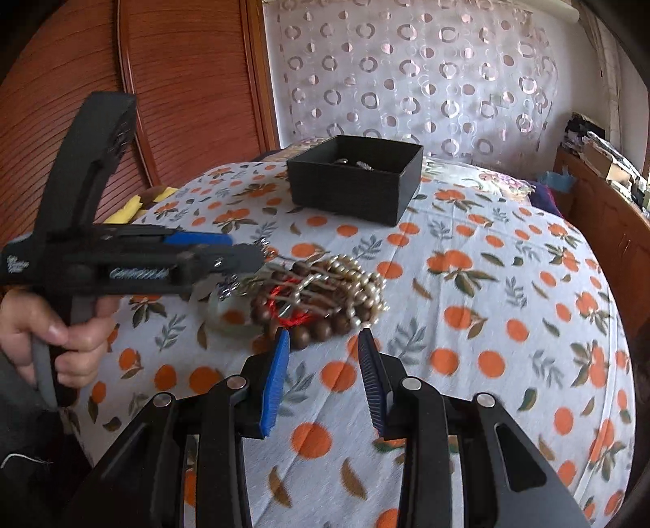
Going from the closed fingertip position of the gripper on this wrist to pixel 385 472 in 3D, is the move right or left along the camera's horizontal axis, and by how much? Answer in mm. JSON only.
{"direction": "right", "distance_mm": 30}

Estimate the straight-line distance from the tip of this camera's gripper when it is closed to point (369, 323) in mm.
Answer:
36

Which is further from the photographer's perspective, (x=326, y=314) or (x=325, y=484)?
(x=326, y=314)

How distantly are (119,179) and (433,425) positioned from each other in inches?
39.54

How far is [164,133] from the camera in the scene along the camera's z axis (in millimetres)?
692

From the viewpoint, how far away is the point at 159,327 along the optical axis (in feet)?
0.558

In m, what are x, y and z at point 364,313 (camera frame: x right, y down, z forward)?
(0.025, 0.024, 0.153)

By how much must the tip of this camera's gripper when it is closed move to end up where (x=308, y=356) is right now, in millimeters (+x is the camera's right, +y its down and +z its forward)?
(-10, 14, 19)

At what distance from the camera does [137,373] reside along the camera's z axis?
139 mm

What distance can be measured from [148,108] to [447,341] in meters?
1.049

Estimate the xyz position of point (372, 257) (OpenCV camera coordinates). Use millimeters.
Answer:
(41, -14, 210)

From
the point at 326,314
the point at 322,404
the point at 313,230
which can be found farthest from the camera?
the point at 313,230

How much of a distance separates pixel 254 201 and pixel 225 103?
99.7 centimetres

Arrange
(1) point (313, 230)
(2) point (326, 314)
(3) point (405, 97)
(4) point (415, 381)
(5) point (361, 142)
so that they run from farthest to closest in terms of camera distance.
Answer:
(3) point (405, 97)
(5) point (361, 142)
(1) point (313, 230)
(2) point (326, 314)
(4) point (415, 381)

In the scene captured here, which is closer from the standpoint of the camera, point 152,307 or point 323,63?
point 152,307

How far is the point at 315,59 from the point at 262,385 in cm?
231.5

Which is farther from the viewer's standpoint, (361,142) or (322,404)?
(361,142)

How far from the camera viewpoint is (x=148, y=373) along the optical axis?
0.140 metres

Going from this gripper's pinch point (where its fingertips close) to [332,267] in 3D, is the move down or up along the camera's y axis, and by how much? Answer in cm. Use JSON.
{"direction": "up", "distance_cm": 4.1}

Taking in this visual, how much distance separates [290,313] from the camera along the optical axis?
15.9 cm

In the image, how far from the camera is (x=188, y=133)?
796mm

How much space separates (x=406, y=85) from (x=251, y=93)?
1190mm

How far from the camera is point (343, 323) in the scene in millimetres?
151

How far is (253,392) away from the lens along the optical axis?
0.247 ft

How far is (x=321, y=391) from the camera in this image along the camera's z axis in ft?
0.430

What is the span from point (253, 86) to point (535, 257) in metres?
1.397

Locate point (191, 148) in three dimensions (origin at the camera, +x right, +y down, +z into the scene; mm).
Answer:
(-551, -520, 838)
